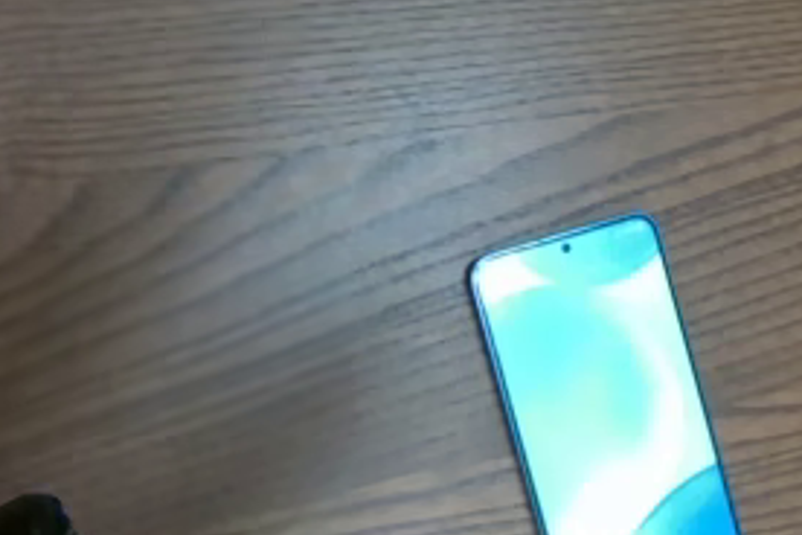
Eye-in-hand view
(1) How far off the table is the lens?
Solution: 34.3 cm.
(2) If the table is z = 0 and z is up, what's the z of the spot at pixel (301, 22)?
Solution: 0.0 cm.
